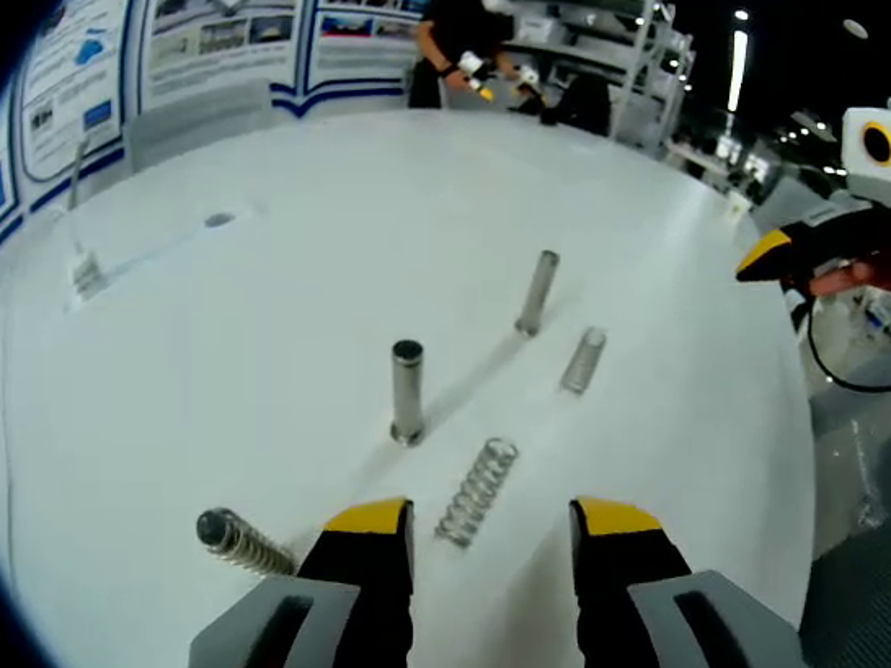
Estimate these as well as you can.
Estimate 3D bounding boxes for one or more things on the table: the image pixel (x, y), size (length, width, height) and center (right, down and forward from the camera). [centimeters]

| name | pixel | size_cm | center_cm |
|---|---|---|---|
| metal pin | [407, 428] | [1.3, 1.0, 5.7] | [-1.7, 2.8, 14.1] |

